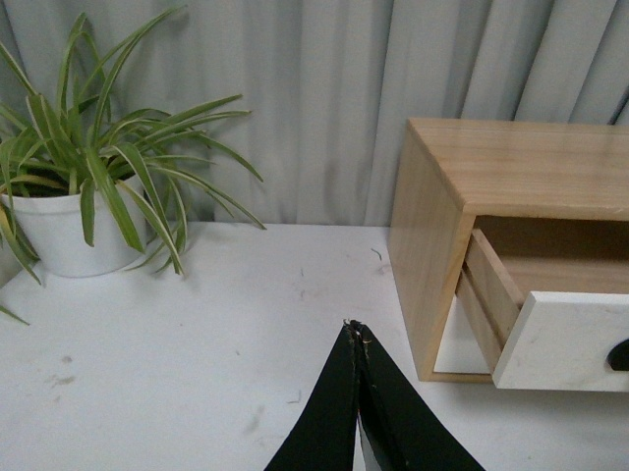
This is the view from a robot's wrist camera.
Let me know the depth of point (x=120, y=444). Use mm. Digits only.
346
Can you tell how far the white pot at (x=59, y=231) is from the camera, in mm? Digits only.
484
Depth check: which is nearer the camera, the drawer at (x=560, y=339) or point (x=599, y=448)?
drawer at (x=560, y=339)
Check whether the distance from the camera to point (x=105, y=403) is below 700 mm. Return a boolean.
true
How far is the white pot at (x=59, y=231) away from point (x=120, y=444), in mm? Digits only.
279
Can you tell how far point (x=445, y=156) is from the camera, in mm? Digits only.
390
How far do you reckon the drawer at (x=560, y=339) is from point (x=445, y=156), in mm? Digits only.
212
